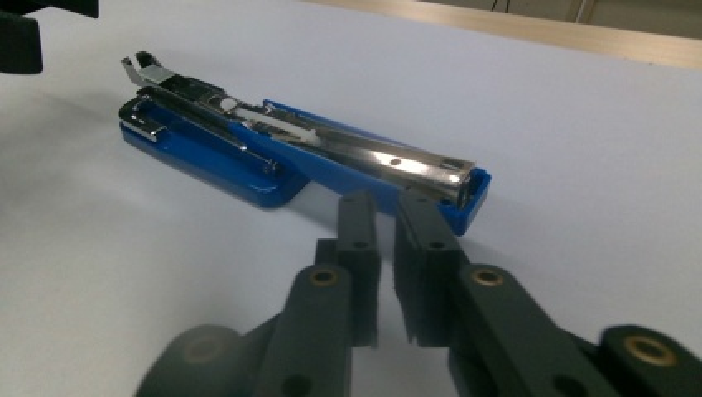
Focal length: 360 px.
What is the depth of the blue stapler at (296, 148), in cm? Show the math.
True span ≈ 4.5 cm
Endpoints: (278, 205), (309, 112)
Span in pixels = sqrt((309 - 278)^2 + (205 - 112)^2) = 98 px
Depth = focal length * true span / span in pixels = 360 * 4.5 / 98 = 16.5 cm
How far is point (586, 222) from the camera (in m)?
0.149
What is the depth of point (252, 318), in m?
0.132
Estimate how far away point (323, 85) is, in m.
0.243
